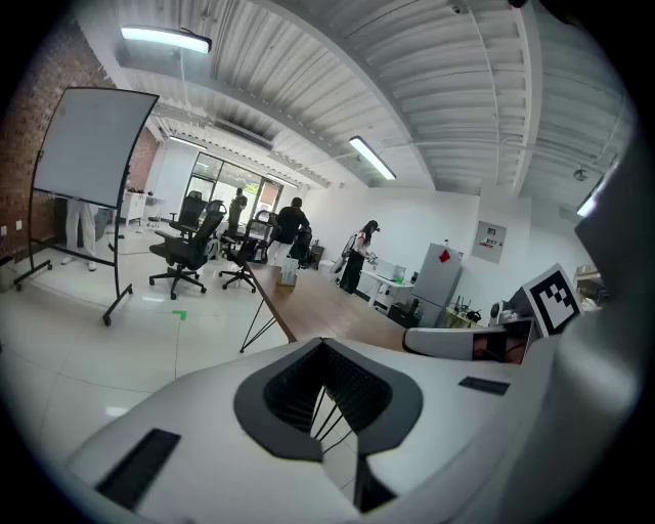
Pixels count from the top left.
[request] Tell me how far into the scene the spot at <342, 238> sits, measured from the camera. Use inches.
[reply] 168.3 in
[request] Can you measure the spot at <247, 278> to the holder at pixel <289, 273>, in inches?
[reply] 62.9 in
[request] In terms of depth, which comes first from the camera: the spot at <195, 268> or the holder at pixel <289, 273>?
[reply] The holder at pixel <289, 273>
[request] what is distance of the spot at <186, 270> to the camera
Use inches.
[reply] 68.8 in
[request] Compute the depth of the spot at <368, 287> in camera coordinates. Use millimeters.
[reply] 3416 mm
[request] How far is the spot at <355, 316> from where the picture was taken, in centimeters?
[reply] 70.4 cm
